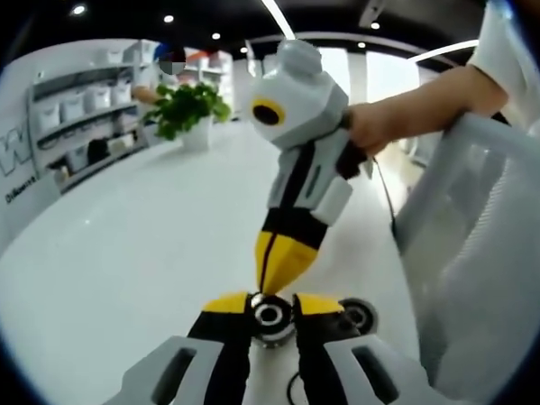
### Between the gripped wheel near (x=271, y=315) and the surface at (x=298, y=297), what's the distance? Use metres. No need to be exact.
0.03 m

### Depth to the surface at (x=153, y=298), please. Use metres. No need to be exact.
0.15 m

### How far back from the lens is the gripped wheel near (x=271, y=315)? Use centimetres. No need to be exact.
12 cm

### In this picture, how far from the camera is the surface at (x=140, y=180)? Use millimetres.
476 mm

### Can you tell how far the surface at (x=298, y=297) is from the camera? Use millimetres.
107 mm

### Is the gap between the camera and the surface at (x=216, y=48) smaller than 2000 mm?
no

